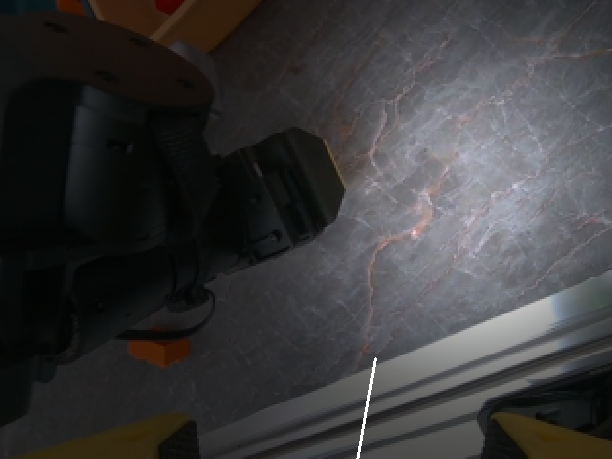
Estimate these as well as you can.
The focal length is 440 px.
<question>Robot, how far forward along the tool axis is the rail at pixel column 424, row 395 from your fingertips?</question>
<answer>Approximately 180 mm</answer>
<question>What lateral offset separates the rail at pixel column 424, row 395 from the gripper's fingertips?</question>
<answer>Right: 63 mm</answer>
